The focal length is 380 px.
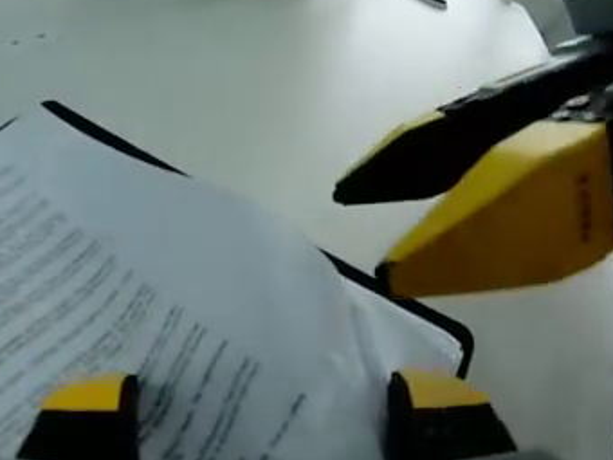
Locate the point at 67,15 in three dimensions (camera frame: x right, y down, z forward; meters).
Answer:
(-0.302, -0.275, 0.360)

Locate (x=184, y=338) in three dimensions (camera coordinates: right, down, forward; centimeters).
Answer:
(-4.4, 4.0, 13.1)

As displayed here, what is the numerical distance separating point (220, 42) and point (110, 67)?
4.45 inches

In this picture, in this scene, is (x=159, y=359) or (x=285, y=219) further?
(x=285, y=219)

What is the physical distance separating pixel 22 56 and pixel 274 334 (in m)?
0.371

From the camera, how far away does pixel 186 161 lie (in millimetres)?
209

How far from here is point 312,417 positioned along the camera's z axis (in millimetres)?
118

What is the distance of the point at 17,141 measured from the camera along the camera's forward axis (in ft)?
0.607

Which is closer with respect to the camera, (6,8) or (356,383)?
(356,383)

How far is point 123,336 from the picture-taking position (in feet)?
0.414

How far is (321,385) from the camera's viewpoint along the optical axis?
0.126m

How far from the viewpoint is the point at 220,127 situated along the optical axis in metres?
0.236

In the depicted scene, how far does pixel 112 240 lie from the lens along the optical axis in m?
0.153

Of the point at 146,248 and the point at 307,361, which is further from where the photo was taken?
the point at 146,248

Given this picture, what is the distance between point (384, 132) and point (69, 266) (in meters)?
0.221

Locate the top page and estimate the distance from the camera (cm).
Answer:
(45, 276), 13.3 cm

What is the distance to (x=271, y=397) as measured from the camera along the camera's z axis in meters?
0.121

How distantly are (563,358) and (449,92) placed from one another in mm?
271
